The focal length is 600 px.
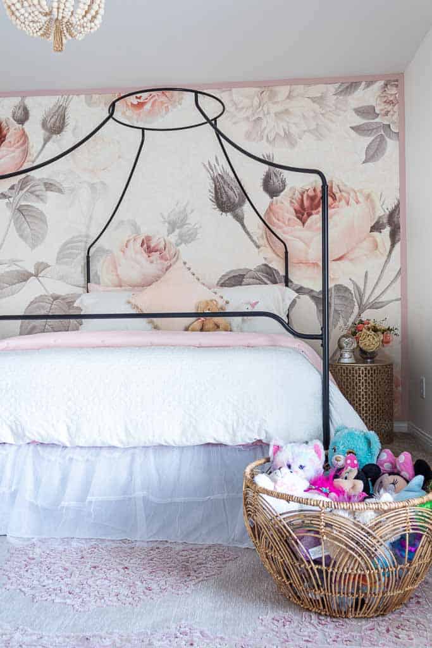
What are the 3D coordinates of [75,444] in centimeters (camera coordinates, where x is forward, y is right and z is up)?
(204, -48, -41)

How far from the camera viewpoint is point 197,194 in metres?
3.96

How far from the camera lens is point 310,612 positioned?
62.2 inches

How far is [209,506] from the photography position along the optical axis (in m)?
2.07

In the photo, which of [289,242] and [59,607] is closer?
[59,607]

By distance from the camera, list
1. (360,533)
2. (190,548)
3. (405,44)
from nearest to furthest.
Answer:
(360,533), (190,548), (405,44)

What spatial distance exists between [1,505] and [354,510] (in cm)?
129

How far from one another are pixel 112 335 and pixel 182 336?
0.30m

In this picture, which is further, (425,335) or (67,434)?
(425,335)

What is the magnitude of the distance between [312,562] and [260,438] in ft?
1.80

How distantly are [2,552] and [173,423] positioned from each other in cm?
71

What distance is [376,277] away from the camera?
388 centimetres

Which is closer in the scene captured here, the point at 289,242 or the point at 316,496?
the point at 316,496

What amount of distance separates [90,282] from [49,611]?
265 cm

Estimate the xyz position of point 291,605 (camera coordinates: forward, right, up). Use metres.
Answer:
(1.62, 0.20, -0.76)

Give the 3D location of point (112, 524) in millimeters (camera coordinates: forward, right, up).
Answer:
(2082, -362, -698)

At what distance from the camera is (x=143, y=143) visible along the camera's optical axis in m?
3.98

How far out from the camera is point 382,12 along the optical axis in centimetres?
304

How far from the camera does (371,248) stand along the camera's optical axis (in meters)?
3.88

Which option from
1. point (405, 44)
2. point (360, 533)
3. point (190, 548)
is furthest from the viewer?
point (405, 44)

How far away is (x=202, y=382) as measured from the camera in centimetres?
204

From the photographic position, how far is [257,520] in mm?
1625

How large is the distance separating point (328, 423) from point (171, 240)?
2208 mm
